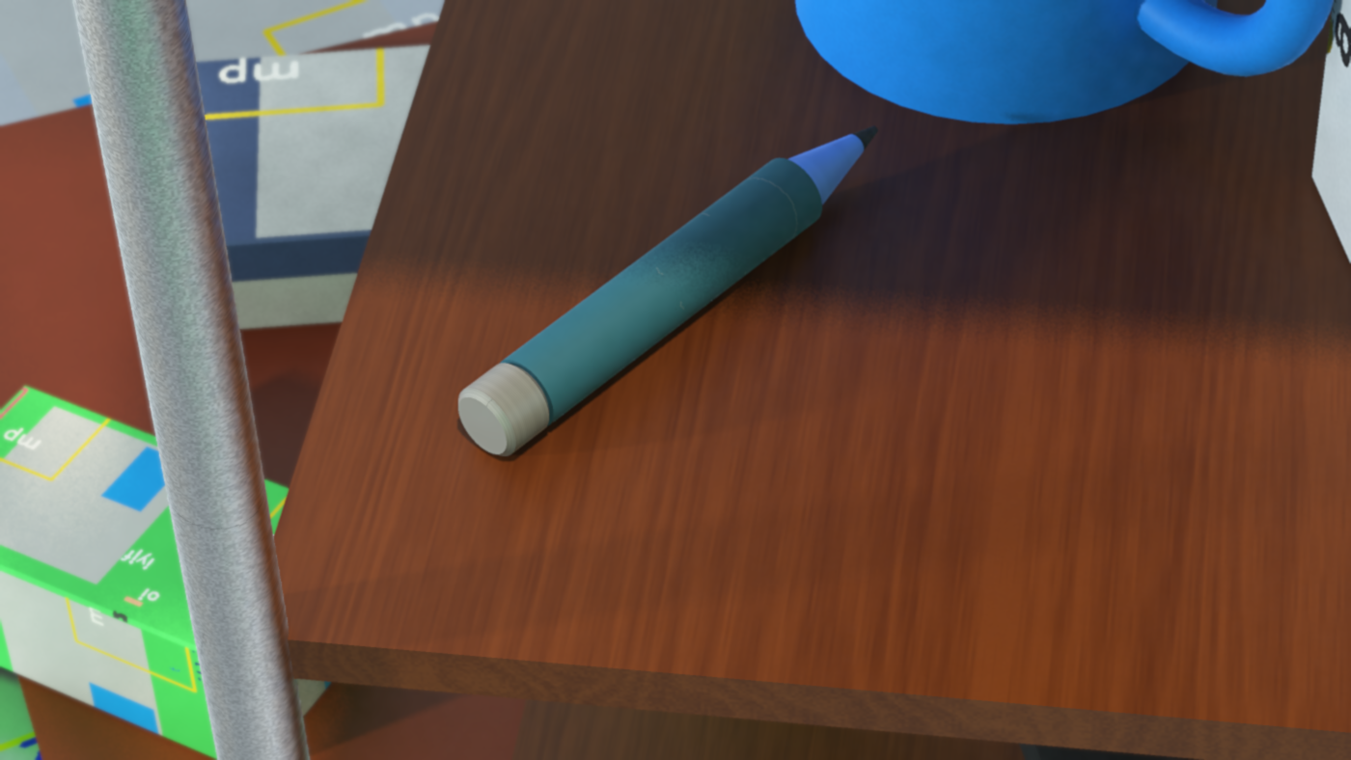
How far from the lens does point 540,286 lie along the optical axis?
56.9 cm

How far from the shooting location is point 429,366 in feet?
1.824

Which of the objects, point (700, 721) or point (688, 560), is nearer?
point (688, 560)

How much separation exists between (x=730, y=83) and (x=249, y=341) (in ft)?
0.960

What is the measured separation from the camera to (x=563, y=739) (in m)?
0.762

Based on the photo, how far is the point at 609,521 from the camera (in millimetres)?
530

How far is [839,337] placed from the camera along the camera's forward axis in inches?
21.96

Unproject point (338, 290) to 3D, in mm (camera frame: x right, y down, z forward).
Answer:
(-84, -22, 867)

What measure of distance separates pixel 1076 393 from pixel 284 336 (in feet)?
1.191

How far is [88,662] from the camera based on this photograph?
2.536ft

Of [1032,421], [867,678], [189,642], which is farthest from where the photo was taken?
[189,642]

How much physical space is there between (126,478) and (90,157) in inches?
6.51

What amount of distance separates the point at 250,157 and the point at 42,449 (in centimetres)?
11.7

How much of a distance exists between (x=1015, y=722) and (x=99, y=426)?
1.138ft

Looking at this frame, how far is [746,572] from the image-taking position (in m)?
0.521

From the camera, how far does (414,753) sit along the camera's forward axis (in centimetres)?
77.2

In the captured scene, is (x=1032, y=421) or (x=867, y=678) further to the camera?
(x=1032, y=421)

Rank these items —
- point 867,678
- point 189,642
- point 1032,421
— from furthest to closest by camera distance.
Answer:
point 189,642
point 1032,421
point 867,678

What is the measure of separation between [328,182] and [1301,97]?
0.333m

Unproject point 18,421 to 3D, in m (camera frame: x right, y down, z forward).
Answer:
(-0.150, 0.010, 0.800)

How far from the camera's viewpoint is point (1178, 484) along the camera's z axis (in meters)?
0.531

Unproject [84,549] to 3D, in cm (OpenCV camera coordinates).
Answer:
(-13.0, 3.7, 76.9)

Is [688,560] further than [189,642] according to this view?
No
